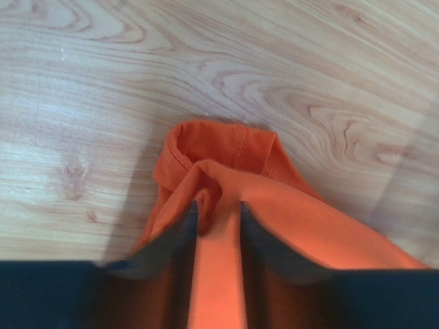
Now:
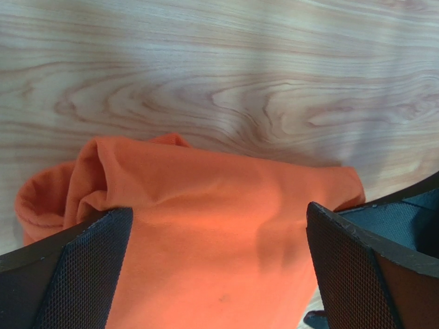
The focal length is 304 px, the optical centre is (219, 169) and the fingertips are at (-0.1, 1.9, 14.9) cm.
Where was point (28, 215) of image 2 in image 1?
[175, 150]
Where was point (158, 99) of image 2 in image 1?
[274, 98]
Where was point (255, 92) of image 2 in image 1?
[342, 116]
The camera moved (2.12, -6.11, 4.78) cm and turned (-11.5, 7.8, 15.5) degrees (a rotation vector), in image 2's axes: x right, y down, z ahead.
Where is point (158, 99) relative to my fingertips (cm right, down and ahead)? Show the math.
Same point in image 1: (274, 98)
Lens distortion: small
Without the rotation = (274, 98) rotated by (11.5, -7.8, -15.5) degrees = (204, 24)
Parallax in y = 24 − 99 = -75 px
Pixels from centre = 24 − 169 = -145 px
Depth = (focal length × move down − pixels from centre × move ahead) / parallax = (304 × (-6.11) − (-145) × 4.78) / (-75) = (-1857.44 − (-693.1)) / (-75) = -1164.34 / (-75) = 15.5 cm
Right of the camera = (x − centre x) × depth / focal length = (158 − 219) × 15.5 / 304 = -3.1 cm
Down from the camera = (y − centre y) × depth / focal length = (99 − 169) × 15.5 / 304 = -3.6 cm
Offset = (right, down, depth) − fingertips = (-3.1, -3.6, 15.5) − (-0.1, 1.9, 14.9) = (-3.0, -5.5, 0.6) cm
Would the fingertips close on that exact spot? no
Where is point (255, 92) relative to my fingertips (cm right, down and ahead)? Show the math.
Same point in image 1: (342, 116)
Lens distortion: small
Without the rotation = (342, 116) rotated by (11.5, -7.8, -15.5) degrees = (276, 27)
Parallax in y = 27 − 92 = -65 px
Pixels from centre = 27 − 169 = -142 px
Depth = (focal length × move down − pixels from centre × move ahead) / parallax = (304 × (-6.11) − (-142) × 4.78) / (-65) = (-1857.44 − (-678.76)) / (-65) = -1178.68 / (-65) = 18.1 cm
Right of the camera = (x − centre x) × depth / focal length = (255 − 219) × 18.1 / 304 = 2.1 cm
Down from the camera = (y − centre y) × depth / focal length = (92 − 169) × 18.1 / 304 = -4.6 cm
Offset = (right, down, depth) − fingertips = (2.1, -4.6, 18.1) − (-0.1, 1.9, 14.9) = (2.2, -6.5, 3.2) cm
Would the fingertips close on that exact spot? no
